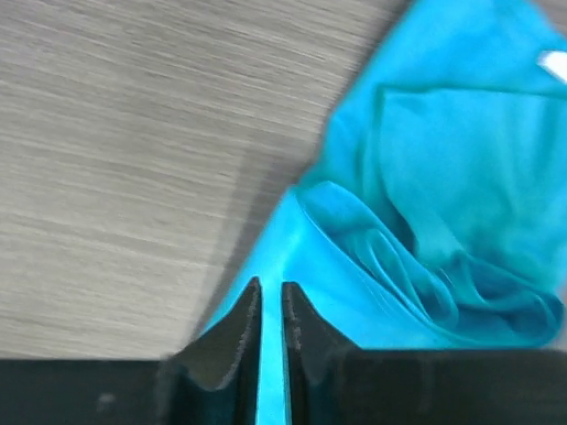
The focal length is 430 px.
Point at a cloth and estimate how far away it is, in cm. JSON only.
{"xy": [470, 173], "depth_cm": 28.9}
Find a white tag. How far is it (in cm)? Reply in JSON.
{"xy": [560, 63], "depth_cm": 29.2}
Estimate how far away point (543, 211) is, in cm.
29.8
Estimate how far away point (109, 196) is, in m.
0.275
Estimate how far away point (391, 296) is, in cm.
24.2
